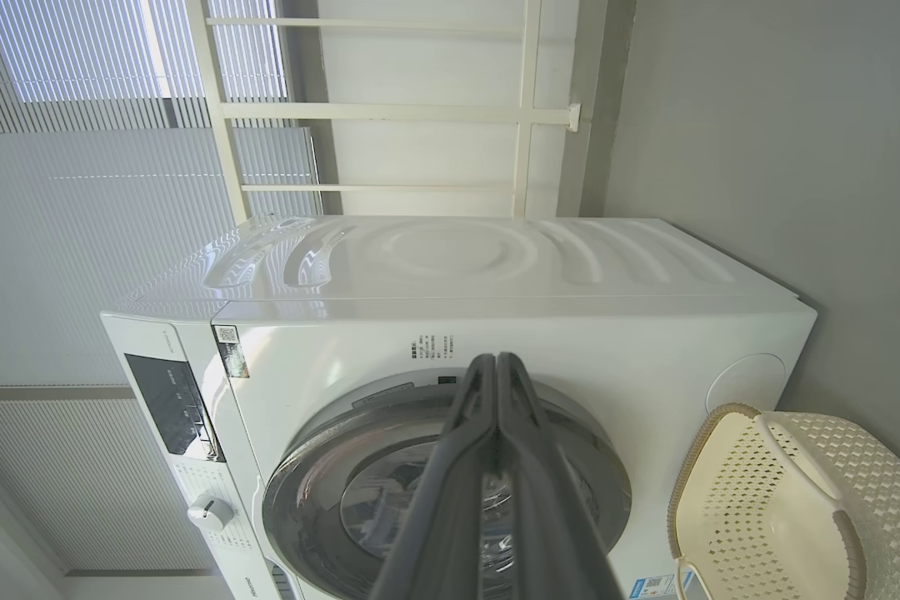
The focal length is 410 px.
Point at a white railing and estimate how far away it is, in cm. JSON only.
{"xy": [368, 109], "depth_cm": 97.2}
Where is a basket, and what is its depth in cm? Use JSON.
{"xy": [892, 483], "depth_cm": 32.2}
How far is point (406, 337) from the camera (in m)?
0.416
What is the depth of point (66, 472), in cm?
136.1
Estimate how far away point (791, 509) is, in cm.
51.4
